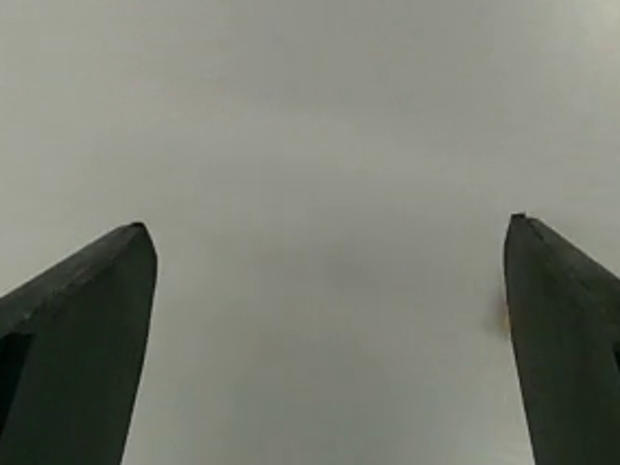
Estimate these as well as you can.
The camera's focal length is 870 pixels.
the spot at pixel [140, 313] distance to camera:
14.6 centimetres
camera range to the spot at pixel [201, 27]:
25.0 centimetres
the spot at pixel [55, 452] depth (from camera):
10.8 centimetres
estimated depth of the spot at pixel [230, 291]:
26.0 centimetres
camera range to the spot at pixel [448, 328]:
24.5 centimetres
depth at the spot at pixel [258, 249]:
25.6 centimetres
the spot at pixel [618, 195] camera range:
22.8 centimetres
